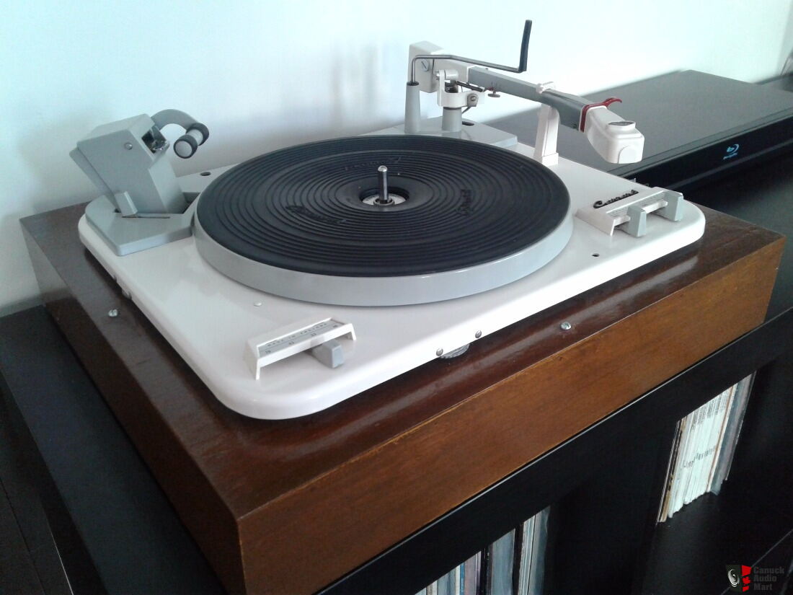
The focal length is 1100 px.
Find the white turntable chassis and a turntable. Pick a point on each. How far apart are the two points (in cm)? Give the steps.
White turntable chassis: at (365, 330), depth ≈ 70.1 cm
Turntable: at (367, 236), depth ≈ 75.5 cm
Gap in the image plane ≈ 6.3 cm
Depth gap = 75.5 - 70.1 = 5.4 cm
Distance = √(gap in the image plane² + depth gap²) = √(6.3² + 5.4²) = 8.3 cm
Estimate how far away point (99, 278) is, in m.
0.814
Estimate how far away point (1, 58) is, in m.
0.870
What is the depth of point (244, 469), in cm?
63.8
